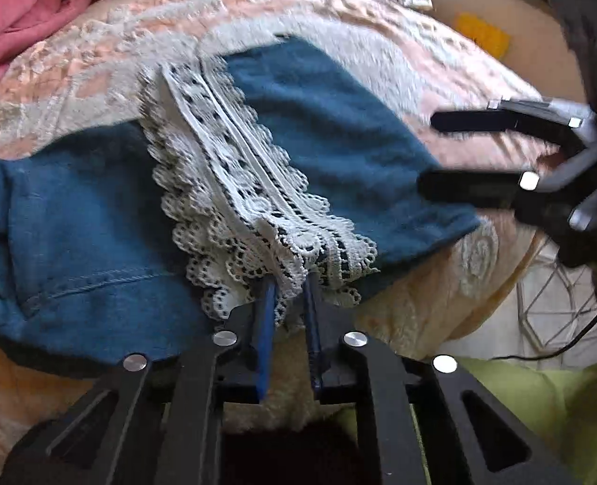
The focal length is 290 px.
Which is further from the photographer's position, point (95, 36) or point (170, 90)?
point (95, 36)

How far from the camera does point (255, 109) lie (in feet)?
0.58

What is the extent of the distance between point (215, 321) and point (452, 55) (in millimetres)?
465

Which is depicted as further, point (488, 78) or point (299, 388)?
point (488, 78)

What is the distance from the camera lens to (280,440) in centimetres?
15.5

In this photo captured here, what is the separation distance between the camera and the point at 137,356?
0.07m

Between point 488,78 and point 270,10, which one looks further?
point 270,10

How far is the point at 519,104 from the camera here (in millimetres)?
139

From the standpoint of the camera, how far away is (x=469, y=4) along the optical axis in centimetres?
100.1

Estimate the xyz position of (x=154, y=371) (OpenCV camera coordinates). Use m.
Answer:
(-0.039, 0.037, 0.069)

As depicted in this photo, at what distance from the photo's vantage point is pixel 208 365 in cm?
6.7

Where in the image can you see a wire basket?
[557, 299]

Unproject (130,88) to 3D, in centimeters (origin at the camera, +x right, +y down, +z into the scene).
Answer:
(-16.4, -14.6, 21.9)

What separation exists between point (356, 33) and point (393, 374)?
1.323 ft

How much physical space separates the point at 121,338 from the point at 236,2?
1.753ft

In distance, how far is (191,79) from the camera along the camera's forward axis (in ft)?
0.55

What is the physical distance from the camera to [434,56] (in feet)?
1.03

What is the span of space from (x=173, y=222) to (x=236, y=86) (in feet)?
0.35
